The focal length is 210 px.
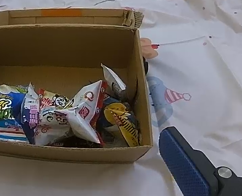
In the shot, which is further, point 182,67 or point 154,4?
point 154,4

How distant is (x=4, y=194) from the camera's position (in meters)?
0.233

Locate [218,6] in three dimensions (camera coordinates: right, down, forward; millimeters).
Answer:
(379, -311, 662)

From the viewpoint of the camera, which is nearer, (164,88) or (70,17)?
(164,88)

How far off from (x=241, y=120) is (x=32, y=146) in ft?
1.087

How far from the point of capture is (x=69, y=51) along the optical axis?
342 mm

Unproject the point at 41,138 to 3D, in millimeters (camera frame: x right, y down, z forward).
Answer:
(-95, 52, 244)

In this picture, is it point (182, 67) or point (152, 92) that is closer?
point (152, 92)

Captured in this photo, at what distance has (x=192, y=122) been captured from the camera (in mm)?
348

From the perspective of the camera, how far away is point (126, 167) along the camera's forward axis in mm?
291

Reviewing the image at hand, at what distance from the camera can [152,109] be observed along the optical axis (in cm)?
37.6

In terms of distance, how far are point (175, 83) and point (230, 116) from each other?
5.16 inches

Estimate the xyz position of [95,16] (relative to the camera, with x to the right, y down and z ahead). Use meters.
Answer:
(-0.056, -0.190, 0.459)

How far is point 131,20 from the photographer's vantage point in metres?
0.366

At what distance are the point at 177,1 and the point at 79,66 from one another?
0.521 metres

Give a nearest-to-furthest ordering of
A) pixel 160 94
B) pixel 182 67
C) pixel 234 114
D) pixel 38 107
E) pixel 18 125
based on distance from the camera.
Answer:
pixel 18 125 < pixel 38 107 < pixel 234 114 < pixel 160 94 < pixel 182 67

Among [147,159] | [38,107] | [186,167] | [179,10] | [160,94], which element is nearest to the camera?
[186,167]

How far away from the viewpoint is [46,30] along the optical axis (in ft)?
0.974

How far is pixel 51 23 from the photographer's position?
450 mm

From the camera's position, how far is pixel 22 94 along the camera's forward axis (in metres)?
0.258

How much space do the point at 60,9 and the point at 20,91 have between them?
0.269m

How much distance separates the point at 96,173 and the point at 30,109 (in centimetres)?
12.7

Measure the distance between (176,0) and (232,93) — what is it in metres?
0.479
